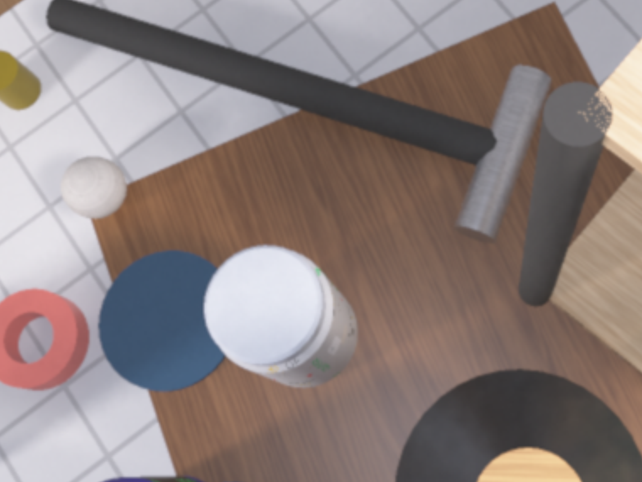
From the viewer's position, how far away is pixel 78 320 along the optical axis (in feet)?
1.96

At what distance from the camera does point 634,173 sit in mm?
560

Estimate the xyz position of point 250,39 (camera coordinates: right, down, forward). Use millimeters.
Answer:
(-47, -137, 637)

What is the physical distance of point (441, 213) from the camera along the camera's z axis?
0.58 metres

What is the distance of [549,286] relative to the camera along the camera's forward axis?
50.4cm

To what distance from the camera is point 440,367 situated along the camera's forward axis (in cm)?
56.2

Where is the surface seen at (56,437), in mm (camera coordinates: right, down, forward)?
(-163, 121, 595)

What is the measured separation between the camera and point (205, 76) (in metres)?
0.62

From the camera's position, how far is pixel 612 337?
0.54 metres

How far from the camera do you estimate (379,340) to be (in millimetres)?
573

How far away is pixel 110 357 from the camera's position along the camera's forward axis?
597 mm

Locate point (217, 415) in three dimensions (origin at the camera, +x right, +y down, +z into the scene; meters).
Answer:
(-0.063, 0.106, 0.580)
